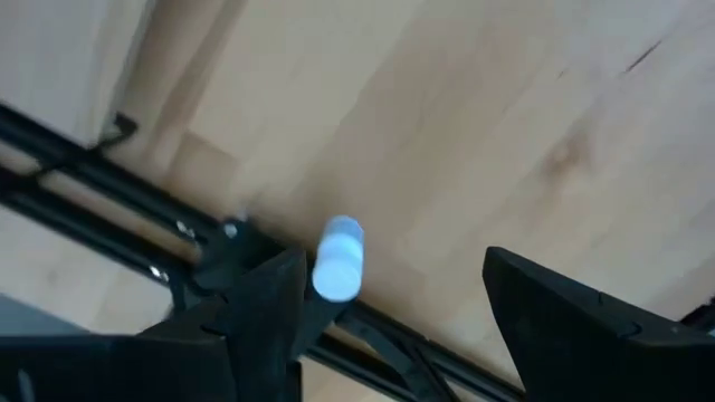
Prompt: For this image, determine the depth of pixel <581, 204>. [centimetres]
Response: Close to 29.2 centimetres.

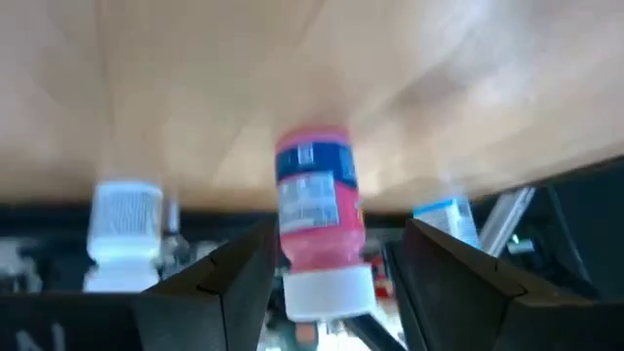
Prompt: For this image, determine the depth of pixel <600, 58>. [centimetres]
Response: Close to 13.9 centimetres.

